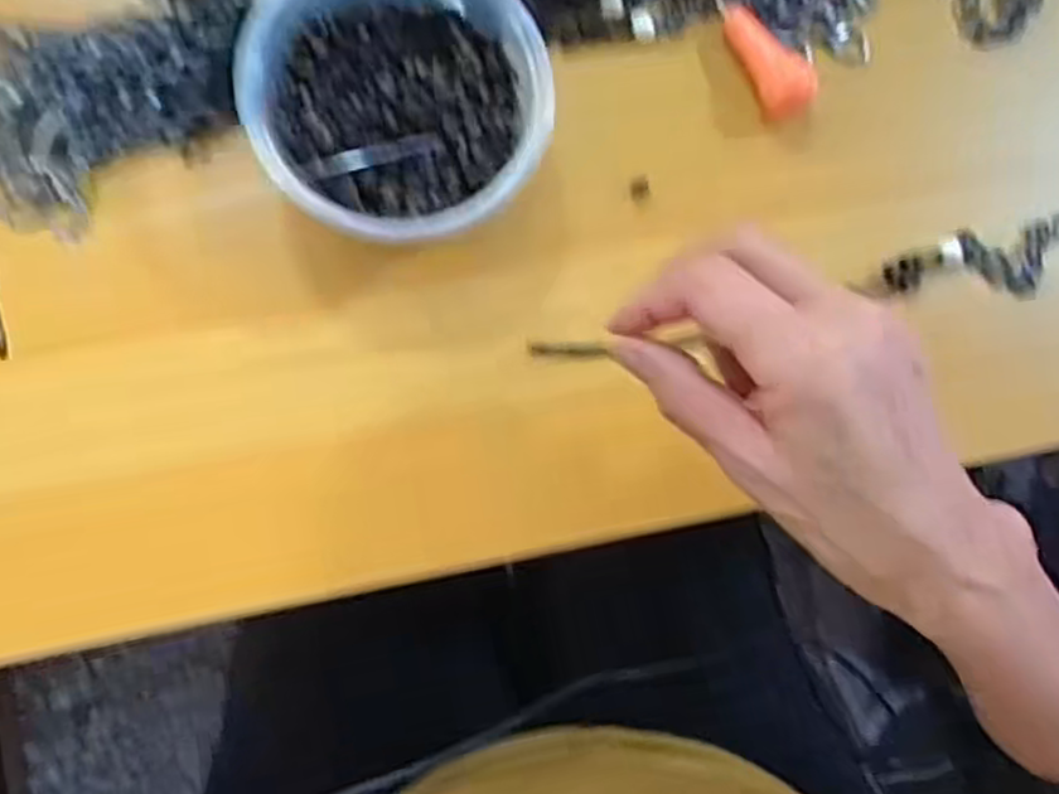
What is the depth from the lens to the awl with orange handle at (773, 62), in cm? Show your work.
Edges: (737, 6), (794, 118)
Real size across the line of sight ≈ 5.5 cm
Size in the image = √((794 - 737)² + (118 - 6)²) = 126 px
Focal length ≈ 930 px
Distance = focal length · real size / size in the image = 930 · 5.5 / 126 = 40.6 cm
